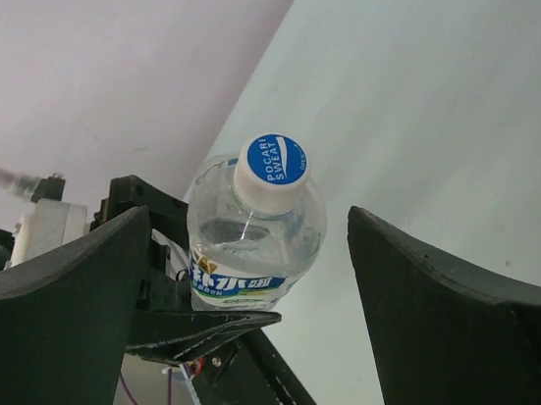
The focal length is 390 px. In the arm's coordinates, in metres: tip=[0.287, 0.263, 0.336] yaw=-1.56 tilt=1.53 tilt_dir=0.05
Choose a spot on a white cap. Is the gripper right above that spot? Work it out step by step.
White cap: at (271, 175)
Spot straight below the gripper: (512, 337)
Gap right in the picture ≈ 0.008 m, after correcting for the viewing angle (in raw pixels, the point is left of the landing spot)
Gap up in the picture ≈ 0.018 m
Picture right, in the arm's axes = (cos(yaw), sin(yaw)) = (cos(-1.56), sin(-1.56)) = (0.011, -1.000)
Picture up, in the arm's axes = (-sin(yaw), cos(yaw)) = (1.000, 0.011)
Move = gap right · picture right + gap up · picture up = 0.008 · (0.011, -1.000) + 0.018 · (1.000, 0.011) = (0.018, -0.008) m
Target = tip + move = (0.287, 0.263) + (0.018, -0.008) = (0.305, 0.255) m
Distance to move = √(0.018² + (-0.008)²) = 0.01970 m
Lined up (within 0.02 m)? 0.01970 < 0.02, so yes
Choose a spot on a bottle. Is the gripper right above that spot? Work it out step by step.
Bottle: at (256, 213)
Spot straight below the gripper: (512, 337)
Gap right in the picture ≈ -0.012 m
Gap up in the picture ≈ 0.012 m
Picture right, in the arm's axes = (cos(yaw), sin(yaw)) = (cos(-1.56), sin(-1.56)) = (0.011, -1.000)
Picture up, in the arm's axes = (-sin(yaw), cos(yaw)) = (1.000, 0.011)
Move = gap right · picture right + gap up · picture up = -0.012 · (0.011, -1.000) + 0.012 · (1.000, 0.011) = (0.012, 0.012) m
Target = tip + move = (0.287, 0.263) + (0.012, 0.012) = (0.299, 0.275) m
Distance to move = √(0.012² + 0.012²) = 0.017 m
Lined up (within 0.02 m)? 0.017 < 0.02, so yes
